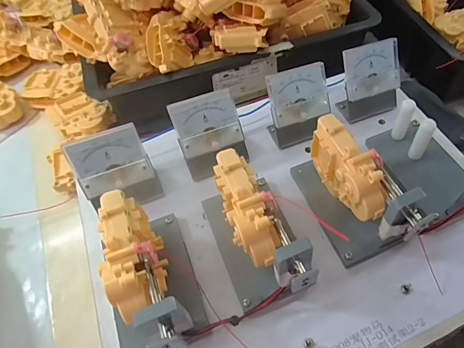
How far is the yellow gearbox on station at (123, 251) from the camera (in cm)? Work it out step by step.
Opposite edges: (130, 197), (130, 324)
Physical size: about 10.2 cm
Size in the image = 324 - 197 = 127 px
Focal length: about 360 px
Depth = focal length * physical size / size in the image = 360 * 10.2 / 127 = 28.9 cm
